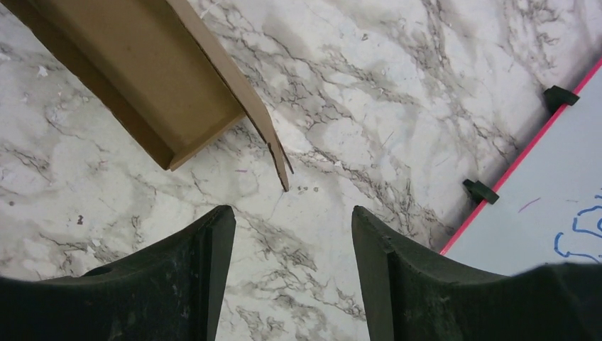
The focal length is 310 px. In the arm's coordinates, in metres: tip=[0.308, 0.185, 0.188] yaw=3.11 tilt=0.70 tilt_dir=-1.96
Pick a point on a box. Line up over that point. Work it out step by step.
Box: pixel (140, 50)
Going straight down, the gripper lands at: (250, 154)
Error right in the image ≈ -0.089 m
Error up in the image ≈ 0.097 m
Image right, in the arm's axes = (cos(yaw), sin(yaw)) = (cos(3.11), sin(3.11)) = (-1.000, 0.032)
Image up, in the arm's axes = (-sin(yaw), cos(yaw)) = (-0.032, -1.000)
Move = error right × image right + error up × image up = -0.089 × (-1.000, 0.032) + 0.097 × (-0.032, -1.000) = (0.086, -0.100) m
Target = tip + move = (0.308, 0.185) + (0.086, -0.100) = (0.394, 0.085) m
Length of the move = √(0.086² + (-0.100)²) = 0.132 m
Lined up already (within 0.02 m)? 0.132 ≥ 0.02, so no
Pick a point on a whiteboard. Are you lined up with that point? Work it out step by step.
Whiteboard: pixel (529, 231)
Going straight down, the gripper lands at: (250, 154)
Error right in the image ≈ 0.305 m
Error up in the image ≈ -0.095 m
Image right, in the arm's axes = (cos(yaw), sin(yaw)) = (cos(3.11), sin(3.11)) = (-1.000, 0.032)
Image up, in the arm's axes = (-sin(yaw), cos(yaw)) = (-0.032, -1.000)
Move = error right × image right + error up × image up = 0.305 × (-1.000, 0.032) + (-0.095) × (-0.032, -1.000) = (-0.302, 0.105) m
Target = tip + move = (0.308, 0.185) + (-0.302, 0.105) = (0.006, 0.290) m
Length of the move = √((-0.302)² + 0.105²) = 0.320 m
Lined up (within 0.02 m)? 0.320 ≥ 0.02, so no
